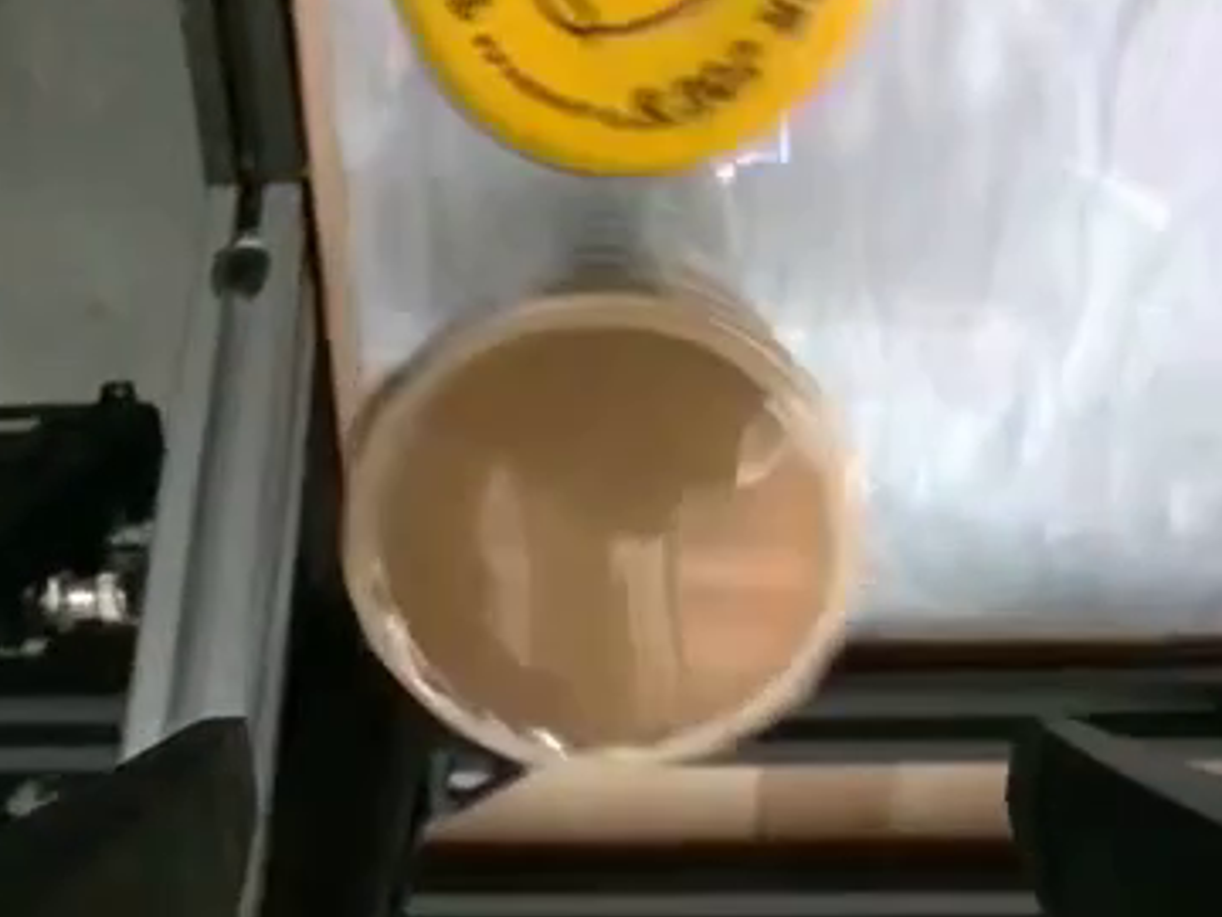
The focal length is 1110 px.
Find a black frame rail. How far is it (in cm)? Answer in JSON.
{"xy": [283, 365], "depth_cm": 22.9}
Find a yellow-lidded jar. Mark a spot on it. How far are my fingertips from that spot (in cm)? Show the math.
Where the fingertips would meet: pixel (639, 761), depth ≈ 10.9 cm
Yellow-lidded jar: pixel (616, 42), depth ≈ 11.8 cm
Forward = object depth − fingertip depth = 11.8 − 10.9 = 0.9 cm
Right of the fingertips ≈ -0.2 cm
Down from the fingertips ≈ -7.5 cm
Straight-line distance = √(forward² + right² + down²) = √(0.9² + (-0.2)² + (-7.5)²) = 7.6 cm
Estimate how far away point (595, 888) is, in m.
0.284
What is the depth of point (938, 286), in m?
0.224
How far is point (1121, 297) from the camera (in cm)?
22.3
